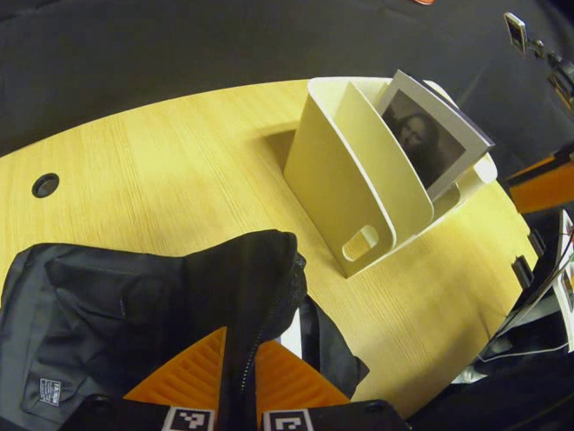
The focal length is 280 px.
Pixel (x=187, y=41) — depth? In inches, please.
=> Approximately 14.6 inches.
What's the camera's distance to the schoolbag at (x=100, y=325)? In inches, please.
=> It's roughly 8.4 inches from the lens.
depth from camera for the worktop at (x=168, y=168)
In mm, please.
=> Close to 444 millimeters.
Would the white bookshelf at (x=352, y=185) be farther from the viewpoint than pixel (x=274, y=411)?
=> Yep
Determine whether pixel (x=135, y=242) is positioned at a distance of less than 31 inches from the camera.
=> Yep
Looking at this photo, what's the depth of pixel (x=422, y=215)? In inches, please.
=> About 13.7 inches.
